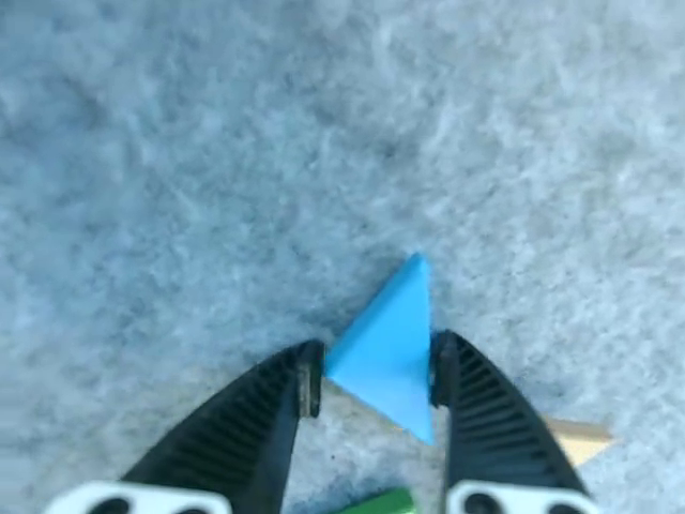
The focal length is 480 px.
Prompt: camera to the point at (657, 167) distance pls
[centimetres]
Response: Around 11.1 centimetres.

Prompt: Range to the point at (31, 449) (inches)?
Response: Around 4.1 inches.

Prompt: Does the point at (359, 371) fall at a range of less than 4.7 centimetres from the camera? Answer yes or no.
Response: No.

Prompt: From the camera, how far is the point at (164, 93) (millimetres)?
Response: Around 92 millimetres.

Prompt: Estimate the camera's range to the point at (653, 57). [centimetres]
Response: Around 10.5 centimetres.

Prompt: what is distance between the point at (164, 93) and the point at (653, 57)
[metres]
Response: Around 0.103 metres.

